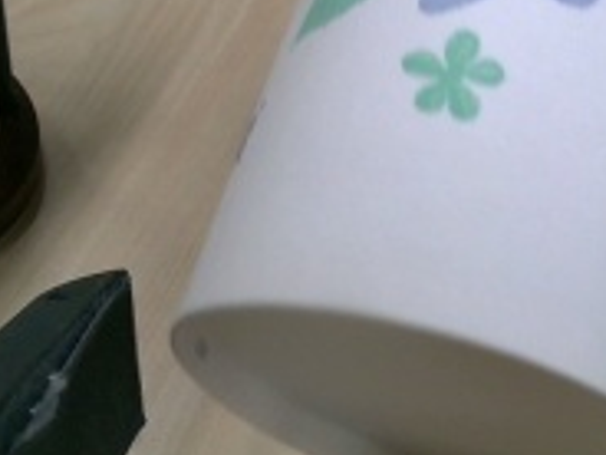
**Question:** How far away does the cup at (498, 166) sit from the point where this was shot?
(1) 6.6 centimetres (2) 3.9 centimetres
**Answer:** 1

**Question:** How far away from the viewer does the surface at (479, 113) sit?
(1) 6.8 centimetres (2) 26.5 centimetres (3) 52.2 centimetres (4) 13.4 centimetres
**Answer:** 1

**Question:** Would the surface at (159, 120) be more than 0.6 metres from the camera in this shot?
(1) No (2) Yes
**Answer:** 1

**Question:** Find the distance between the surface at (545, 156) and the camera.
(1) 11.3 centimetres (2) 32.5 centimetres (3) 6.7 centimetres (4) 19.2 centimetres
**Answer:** 3

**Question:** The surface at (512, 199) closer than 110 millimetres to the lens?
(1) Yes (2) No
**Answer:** 1

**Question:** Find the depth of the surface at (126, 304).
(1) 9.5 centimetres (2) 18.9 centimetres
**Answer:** 1

